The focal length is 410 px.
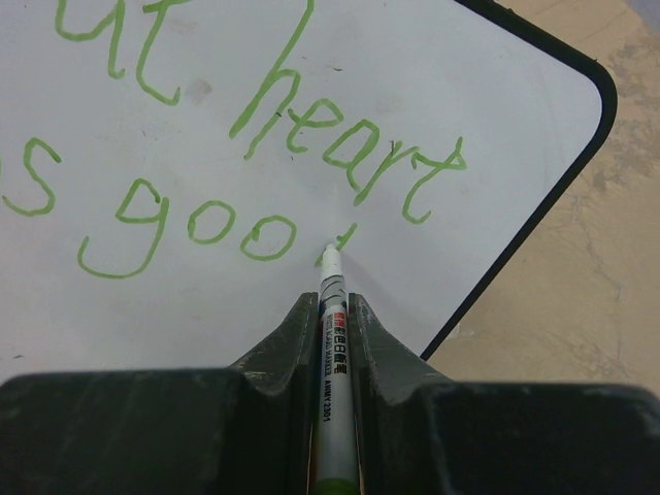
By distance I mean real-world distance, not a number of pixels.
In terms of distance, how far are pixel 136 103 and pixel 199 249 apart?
6.9 cm

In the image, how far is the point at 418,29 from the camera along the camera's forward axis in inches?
5.77

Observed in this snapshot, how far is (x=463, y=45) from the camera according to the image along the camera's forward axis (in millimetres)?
150

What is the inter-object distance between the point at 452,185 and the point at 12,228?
0.203 metres

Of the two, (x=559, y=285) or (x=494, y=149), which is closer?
(x=494, y=149)

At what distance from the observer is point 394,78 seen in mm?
156

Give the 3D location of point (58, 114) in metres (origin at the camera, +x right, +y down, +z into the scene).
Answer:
(-0.111, -0.055, 0.159)

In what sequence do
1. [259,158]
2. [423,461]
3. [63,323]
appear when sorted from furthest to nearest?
1. [63,323]
2. [259,158]
3. [423,461]

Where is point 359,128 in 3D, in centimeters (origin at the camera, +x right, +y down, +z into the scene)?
(0.9, -5.1, 16.6)

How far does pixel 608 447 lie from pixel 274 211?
16.6 centimetres

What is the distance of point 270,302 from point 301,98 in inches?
4.11

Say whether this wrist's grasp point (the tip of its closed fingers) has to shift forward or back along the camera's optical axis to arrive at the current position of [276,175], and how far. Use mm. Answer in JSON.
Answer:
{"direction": "forward", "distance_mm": 27}

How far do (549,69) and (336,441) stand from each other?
0.155 m

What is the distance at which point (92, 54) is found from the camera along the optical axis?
0.148m

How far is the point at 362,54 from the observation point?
0.151 meters

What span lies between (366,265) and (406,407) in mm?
163

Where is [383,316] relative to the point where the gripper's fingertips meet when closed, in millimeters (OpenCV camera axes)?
(26, 16, 72)

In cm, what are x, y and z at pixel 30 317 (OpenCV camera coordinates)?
(-16.5, 3.4, 21.5)

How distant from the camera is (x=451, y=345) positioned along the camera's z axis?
33.0cm

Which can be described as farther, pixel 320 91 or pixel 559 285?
pixel 559 285

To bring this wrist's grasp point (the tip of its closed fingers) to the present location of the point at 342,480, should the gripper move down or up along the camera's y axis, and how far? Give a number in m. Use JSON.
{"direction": "down", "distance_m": 0.027}

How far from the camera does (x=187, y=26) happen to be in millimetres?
144

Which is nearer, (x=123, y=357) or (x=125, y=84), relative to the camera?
(x=125, y=84)

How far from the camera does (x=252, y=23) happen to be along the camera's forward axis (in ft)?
0.472

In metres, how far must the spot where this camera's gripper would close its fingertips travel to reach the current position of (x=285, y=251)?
0.057

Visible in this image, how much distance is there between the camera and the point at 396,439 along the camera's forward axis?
0.047 meters

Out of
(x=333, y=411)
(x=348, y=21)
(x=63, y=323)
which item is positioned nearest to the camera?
(x=333, y=411)
